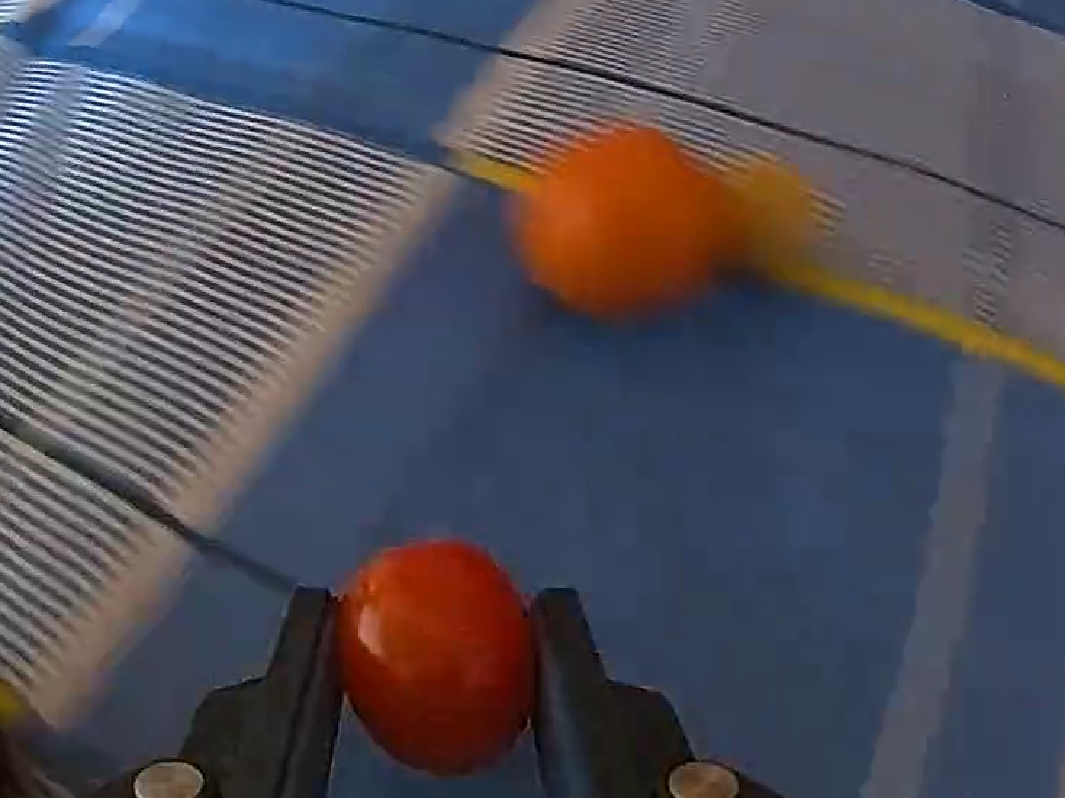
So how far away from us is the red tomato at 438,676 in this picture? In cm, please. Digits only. 10.2
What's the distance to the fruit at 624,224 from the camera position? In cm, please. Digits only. 15.8
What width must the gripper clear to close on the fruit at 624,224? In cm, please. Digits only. 3.8
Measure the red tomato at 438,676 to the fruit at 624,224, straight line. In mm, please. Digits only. 91
